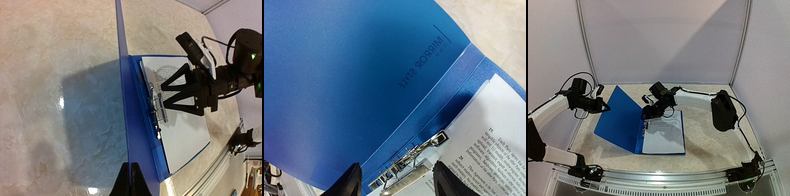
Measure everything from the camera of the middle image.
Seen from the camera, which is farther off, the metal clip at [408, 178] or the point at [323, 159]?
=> point at [323, 159]
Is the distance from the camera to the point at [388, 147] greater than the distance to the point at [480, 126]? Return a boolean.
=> true
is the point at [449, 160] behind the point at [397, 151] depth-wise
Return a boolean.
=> false
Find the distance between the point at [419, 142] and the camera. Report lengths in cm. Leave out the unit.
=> 13.4
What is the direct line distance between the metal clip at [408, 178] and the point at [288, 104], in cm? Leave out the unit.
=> 13.9
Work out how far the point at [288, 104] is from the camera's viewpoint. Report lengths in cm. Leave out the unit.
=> 10.3
